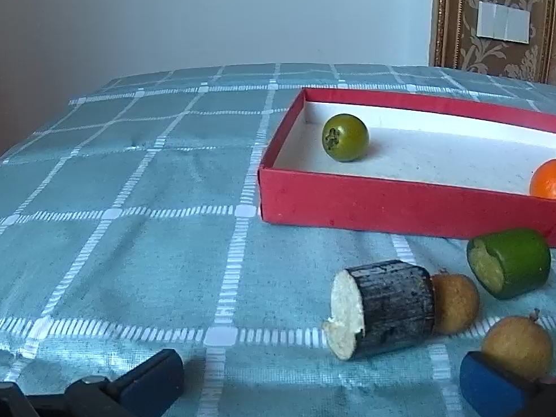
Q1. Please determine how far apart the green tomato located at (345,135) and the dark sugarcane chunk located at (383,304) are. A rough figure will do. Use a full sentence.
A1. The real-world distance between the green tomato located at (345,135) and the dark sugarcane chunk located at (383,304) is approximately 17 cm.

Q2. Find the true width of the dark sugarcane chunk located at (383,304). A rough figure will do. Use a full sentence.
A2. The real width of the dark sugarcane chunk located at (383,304) is roughly 4 cm.

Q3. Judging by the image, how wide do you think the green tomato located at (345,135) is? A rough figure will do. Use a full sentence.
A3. Side to side, the width of the green tomato located at (345,135) is about 3 cm.

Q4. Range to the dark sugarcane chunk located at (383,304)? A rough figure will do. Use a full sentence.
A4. The dark sugarcane chunk located at (383,304) has a depth from the camera of 15 cm.

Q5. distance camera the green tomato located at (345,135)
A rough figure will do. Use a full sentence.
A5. Looking through the camera, the green tomato located at (345,135) is about 29 cm away.

